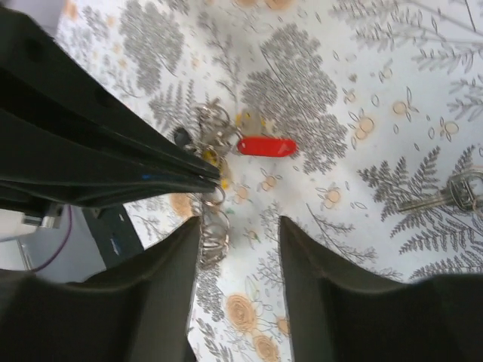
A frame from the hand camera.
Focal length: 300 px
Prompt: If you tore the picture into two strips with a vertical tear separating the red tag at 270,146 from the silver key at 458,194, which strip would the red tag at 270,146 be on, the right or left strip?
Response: left

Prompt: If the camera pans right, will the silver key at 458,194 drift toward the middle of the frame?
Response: yes

